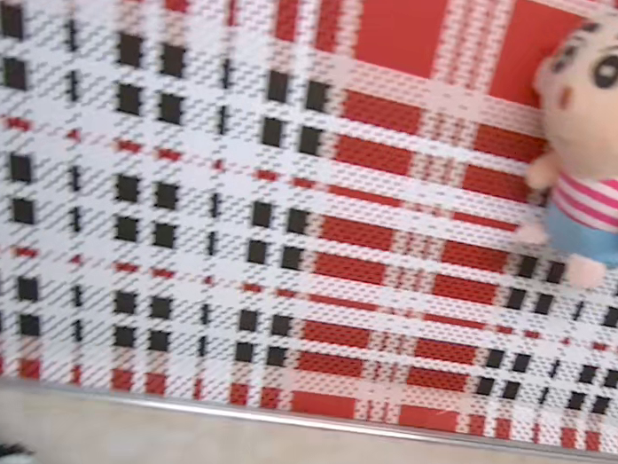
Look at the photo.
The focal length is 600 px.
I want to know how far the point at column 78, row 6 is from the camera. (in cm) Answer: 49.9 centimeters
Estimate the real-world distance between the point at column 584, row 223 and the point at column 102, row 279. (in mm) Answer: 418 millimeters
